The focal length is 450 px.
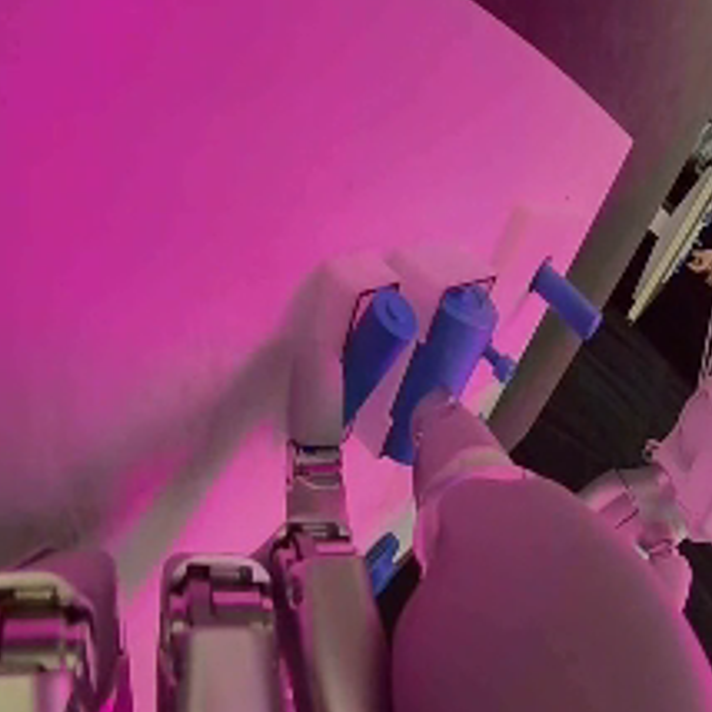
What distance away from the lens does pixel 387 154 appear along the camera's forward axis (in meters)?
0.123

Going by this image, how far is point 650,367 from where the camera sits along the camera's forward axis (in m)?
1.926

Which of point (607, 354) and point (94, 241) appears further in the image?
point (607, 354)

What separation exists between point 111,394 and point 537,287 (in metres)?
0.231

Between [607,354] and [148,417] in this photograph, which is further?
[607,354]

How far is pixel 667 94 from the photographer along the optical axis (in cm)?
30.1

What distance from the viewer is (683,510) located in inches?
11.65

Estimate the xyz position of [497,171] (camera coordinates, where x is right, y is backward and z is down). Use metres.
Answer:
(0.054, -0.172, -0.060)

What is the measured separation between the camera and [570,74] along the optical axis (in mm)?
176

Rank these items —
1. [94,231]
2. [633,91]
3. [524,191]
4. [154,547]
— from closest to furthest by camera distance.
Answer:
1. [94,231]
2. [154,547]
3. [524,191]
4. [633,91]

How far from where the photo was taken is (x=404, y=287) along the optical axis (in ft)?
0.464

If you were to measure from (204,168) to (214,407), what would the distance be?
5.5 cm

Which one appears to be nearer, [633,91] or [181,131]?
[181,131]

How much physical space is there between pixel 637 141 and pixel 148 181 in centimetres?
34.9

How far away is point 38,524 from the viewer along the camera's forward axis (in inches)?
3.42

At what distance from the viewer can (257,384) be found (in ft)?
0.428

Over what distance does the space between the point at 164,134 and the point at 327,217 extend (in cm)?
5.0

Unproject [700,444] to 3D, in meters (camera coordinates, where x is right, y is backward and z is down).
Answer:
(0.278, -0.297, 0.040)

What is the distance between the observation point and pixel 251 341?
12.0 centimetres

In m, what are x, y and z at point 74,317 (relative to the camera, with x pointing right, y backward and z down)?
(-0.053, -0.077, -0.008)

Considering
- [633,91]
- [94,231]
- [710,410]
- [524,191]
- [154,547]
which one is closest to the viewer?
[94,231]

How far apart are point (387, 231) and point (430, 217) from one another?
0.89 inches

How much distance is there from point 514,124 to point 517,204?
4.2 cm
